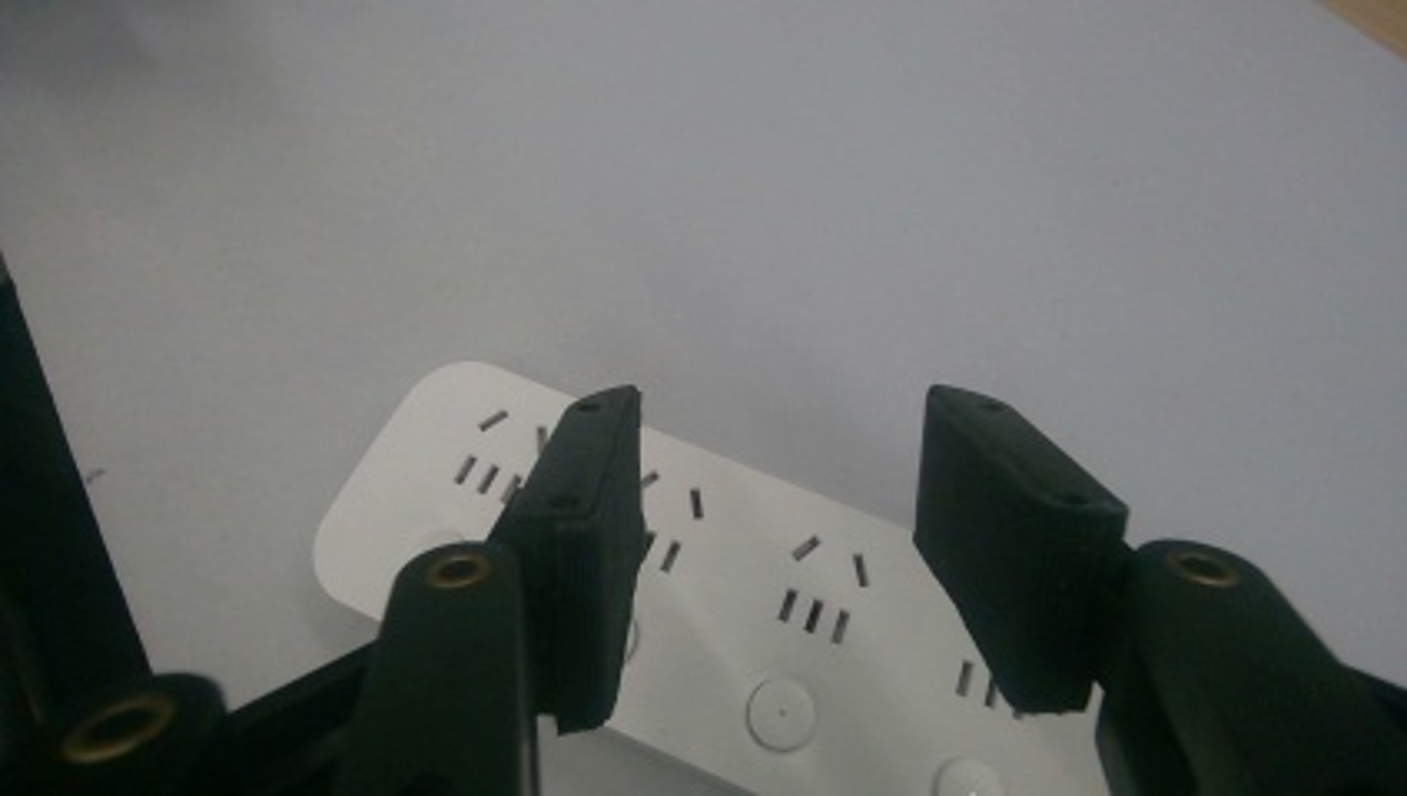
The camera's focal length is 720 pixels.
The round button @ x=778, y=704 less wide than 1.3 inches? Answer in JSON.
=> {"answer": true}
